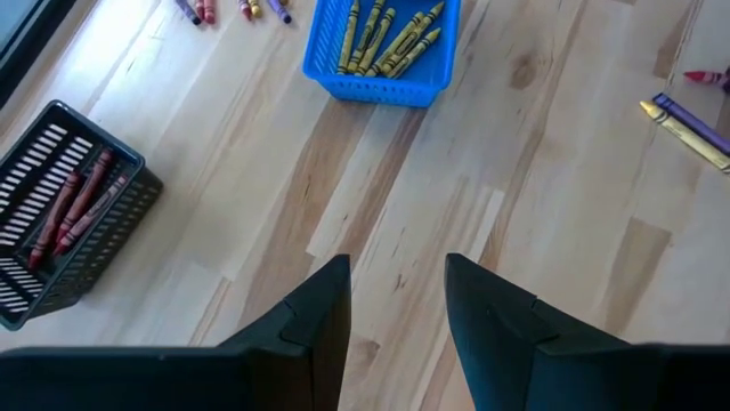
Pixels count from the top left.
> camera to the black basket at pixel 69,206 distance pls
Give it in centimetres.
33.7 cm
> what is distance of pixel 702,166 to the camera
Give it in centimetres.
29.0 cm
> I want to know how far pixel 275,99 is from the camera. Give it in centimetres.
34.5 cm
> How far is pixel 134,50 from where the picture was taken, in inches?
14.8 in
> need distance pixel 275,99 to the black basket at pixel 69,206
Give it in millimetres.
214 mm
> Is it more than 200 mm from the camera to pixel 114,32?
yes
